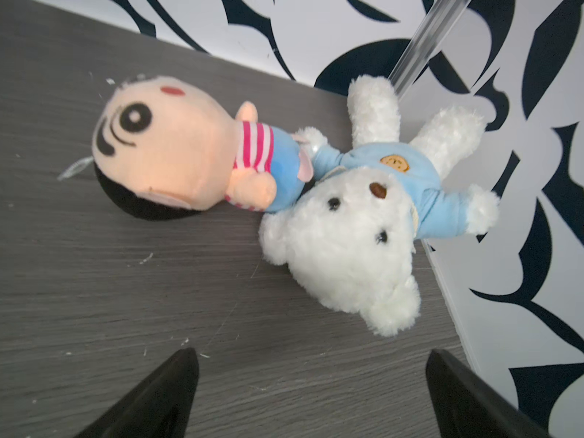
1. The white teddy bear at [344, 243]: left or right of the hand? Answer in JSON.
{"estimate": "right"}
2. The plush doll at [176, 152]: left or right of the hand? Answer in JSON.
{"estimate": "left"}
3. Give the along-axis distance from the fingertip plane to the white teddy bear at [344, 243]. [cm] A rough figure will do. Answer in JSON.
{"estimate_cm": 10}
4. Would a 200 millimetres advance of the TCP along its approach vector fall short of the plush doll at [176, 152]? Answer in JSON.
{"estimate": false}
